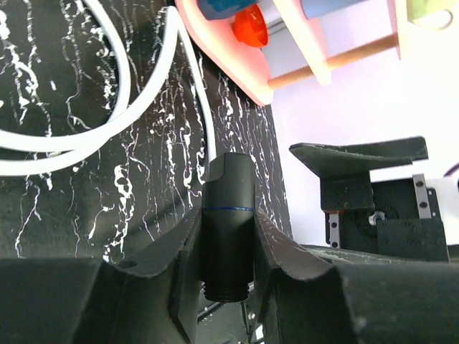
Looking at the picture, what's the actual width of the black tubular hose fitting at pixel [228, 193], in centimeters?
Best guess: 2.1 cm.
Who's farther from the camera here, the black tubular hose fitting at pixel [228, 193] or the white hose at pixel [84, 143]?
It would be the white hose.
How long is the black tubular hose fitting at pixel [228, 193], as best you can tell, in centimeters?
It's about 6.3 cm long.
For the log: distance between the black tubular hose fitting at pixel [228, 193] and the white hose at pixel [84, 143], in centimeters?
Around 20.3 cm, point to point.
